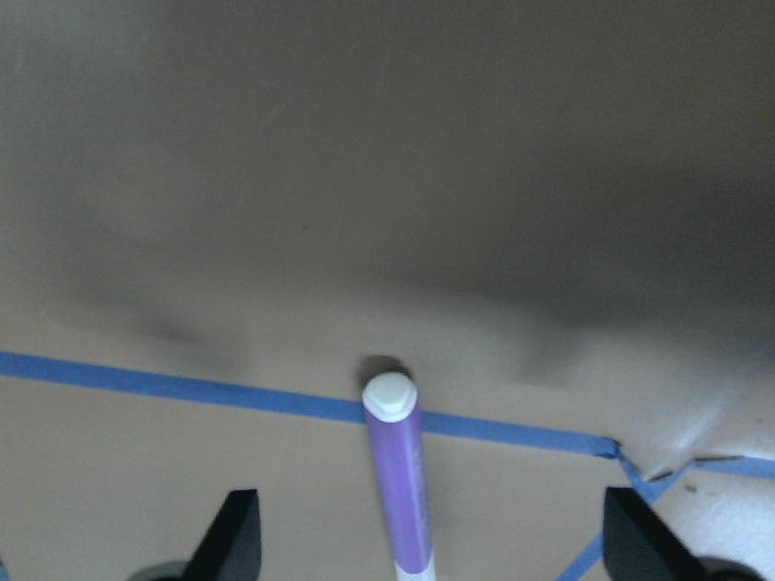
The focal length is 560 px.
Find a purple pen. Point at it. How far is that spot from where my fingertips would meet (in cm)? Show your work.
Where the fingertips would meet: pixel (434, 493), depth ≈ 16.0 cm
Purple pen: pixel (391, 404), depth ≈ 15.9 cm
Ahead = object depth - fingertip depth = 15.9 - 16.0 = -0.1 cm
Right of the fingertips ≈ -1.2 cm
Down from the fingertips ≈ -2.6 cm
Straight-line distance = sqrt(ahead^2 + right^2 + down^2) = sqrt((-0.1)^2 + (-1.2)^2 + (-2.6)^2) = 2.9 cm
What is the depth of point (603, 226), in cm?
13.3
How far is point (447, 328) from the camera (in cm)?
15.4
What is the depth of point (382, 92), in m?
0.112
